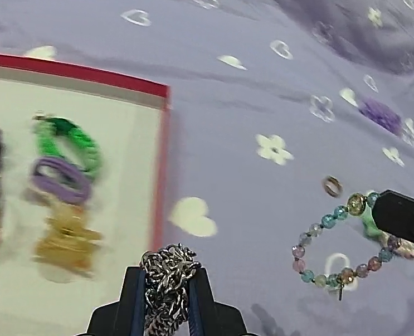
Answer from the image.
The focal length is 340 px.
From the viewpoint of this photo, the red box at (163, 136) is 29.5cm away.
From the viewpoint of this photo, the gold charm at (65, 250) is 19.4cm away.
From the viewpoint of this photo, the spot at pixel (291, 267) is 26.5cm away.
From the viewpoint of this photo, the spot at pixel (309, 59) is 56.6cm away.
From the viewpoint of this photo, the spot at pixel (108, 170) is 27.4cm away.
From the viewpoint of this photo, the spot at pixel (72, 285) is 19.5cm away.
